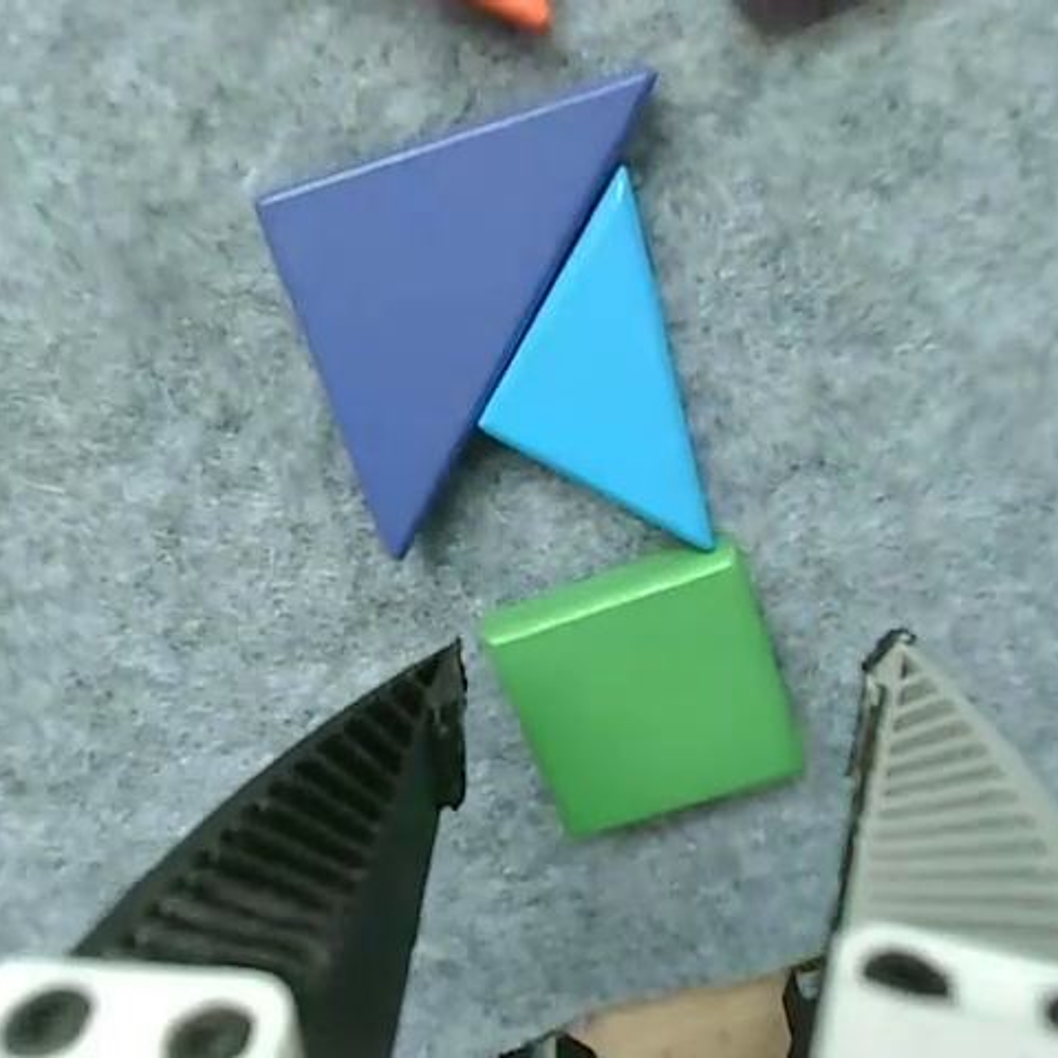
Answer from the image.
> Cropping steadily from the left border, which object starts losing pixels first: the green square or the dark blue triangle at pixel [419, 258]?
The dark blue triangle.
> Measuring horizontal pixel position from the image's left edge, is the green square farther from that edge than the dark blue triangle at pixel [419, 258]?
Yes.
